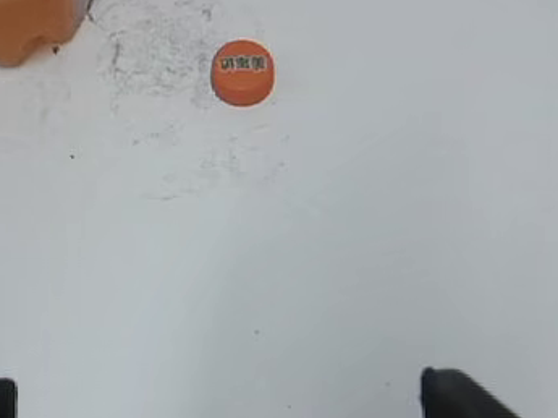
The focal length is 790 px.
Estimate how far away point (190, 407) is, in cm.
30.3
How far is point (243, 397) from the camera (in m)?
0.30
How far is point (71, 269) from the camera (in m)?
0.32
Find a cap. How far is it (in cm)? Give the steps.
Location: (243, 73)
Opposite edges: (242, 39), (242, 106)
Size in the image = 106 − 39 = 67 px
Actual size ≈ 3.1 cm
Distance from the camera = focal length × actual size ÷ size in the image = 790 × 3.1 ÷ 67 = 36.6 cm
